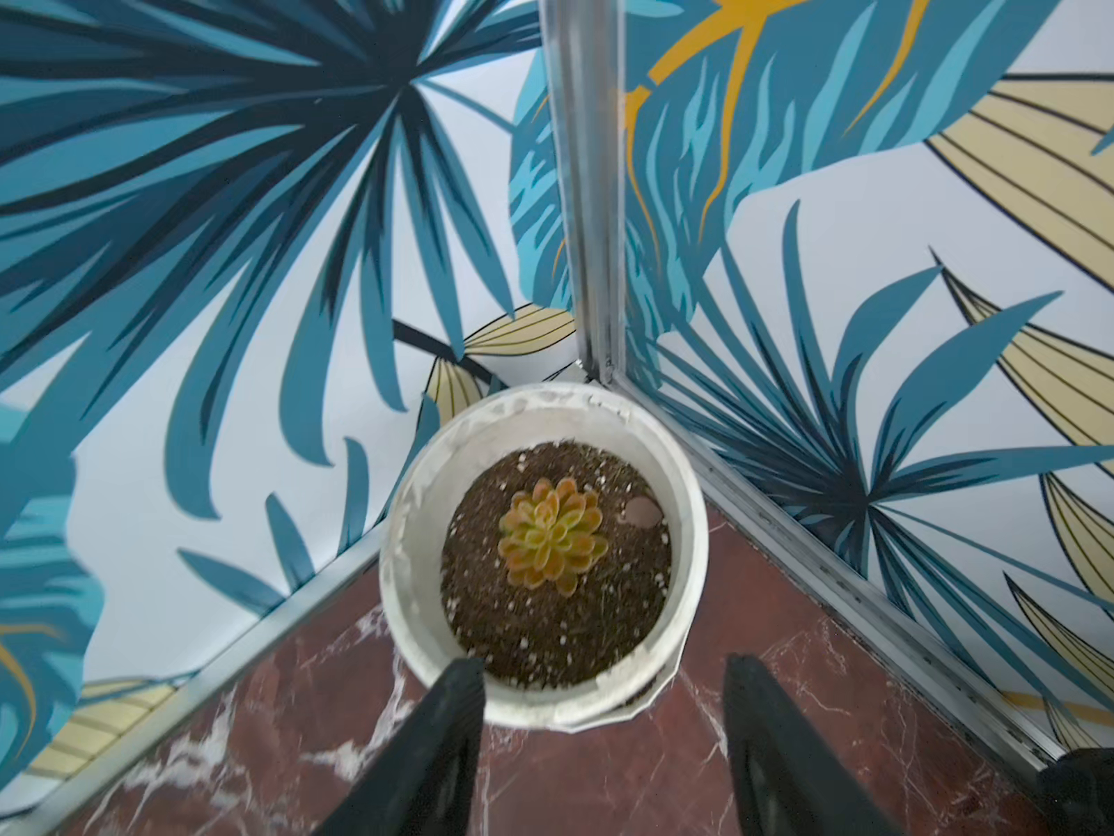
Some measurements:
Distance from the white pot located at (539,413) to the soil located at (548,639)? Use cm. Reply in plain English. Measured point to point, the soil located at (548,639) and the white pot located at (539,413) are 12.3 cm apart.
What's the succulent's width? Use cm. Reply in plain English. For the succulent, the width is 6.5 cm.
